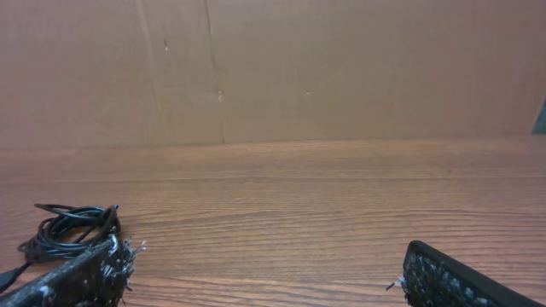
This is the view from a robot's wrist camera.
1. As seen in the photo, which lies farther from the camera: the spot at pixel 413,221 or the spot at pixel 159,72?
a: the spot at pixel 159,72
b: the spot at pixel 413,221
a
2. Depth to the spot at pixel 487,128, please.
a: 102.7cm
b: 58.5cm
b
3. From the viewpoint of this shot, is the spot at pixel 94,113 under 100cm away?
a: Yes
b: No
a
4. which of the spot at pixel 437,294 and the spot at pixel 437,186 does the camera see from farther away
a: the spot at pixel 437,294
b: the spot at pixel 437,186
b
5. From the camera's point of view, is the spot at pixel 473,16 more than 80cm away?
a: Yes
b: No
b
